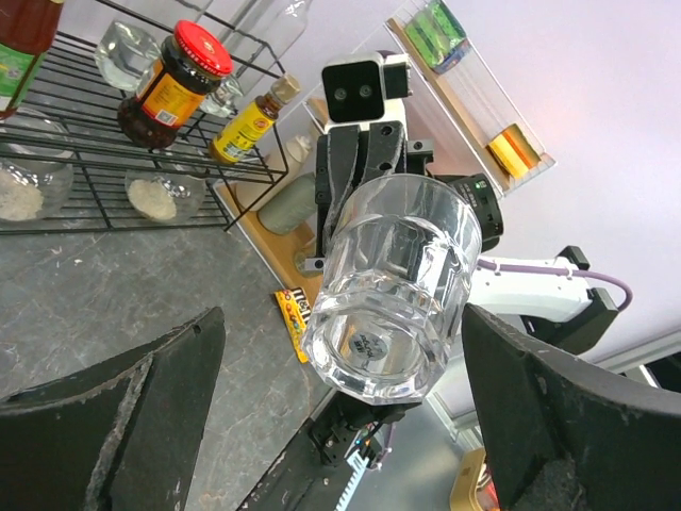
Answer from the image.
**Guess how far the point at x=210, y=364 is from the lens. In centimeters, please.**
13.2 cm

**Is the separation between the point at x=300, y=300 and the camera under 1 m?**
Yes

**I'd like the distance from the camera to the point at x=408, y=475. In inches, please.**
29.7 in

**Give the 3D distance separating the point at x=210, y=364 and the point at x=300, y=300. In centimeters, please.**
60.4 cm

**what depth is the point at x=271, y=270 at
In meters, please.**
0.765 m

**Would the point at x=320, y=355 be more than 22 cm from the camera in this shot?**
No

